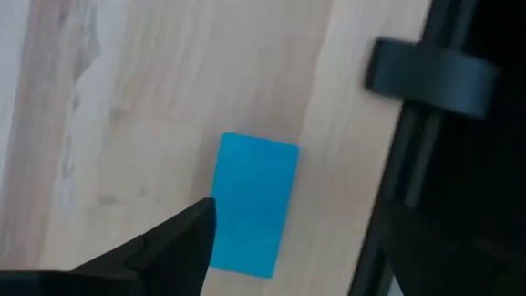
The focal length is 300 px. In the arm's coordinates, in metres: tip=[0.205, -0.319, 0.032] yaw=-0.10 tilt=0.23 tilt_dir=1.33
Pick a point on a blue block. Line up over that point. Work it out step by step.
Blue block: at (255, 205)
Where the gripper would land: (289, 197)
Error right in the picture ~ -0.015 m
Error up in the picture ~ -0.003 m
Picture right, in the arm's axes = (cos(yaw), sin(yaw)) = (cos(-0.10), sin(-0.10)) = (0.995, -0.100)
Picture up, in the arm's axes = (-sin(yaw), cos(yaw)) = (0.100, 0.995)
Move = error right * picture right + error up * picture up = -0.015 * (0.995, -0.100) + (-0.003) * (0.100, 0.995) = (-0.015, -0.001) m
Target = tip + move = (0.205, -0.319) + (-0.015, -0.001) = (0.190, -0.320) m
Distance to move = sqrt((-0.015)**2 + (-0.001)**2) = 0.015 m
Lined up before the move (within 0.02 m)? 0.015 < 0.02, so yes
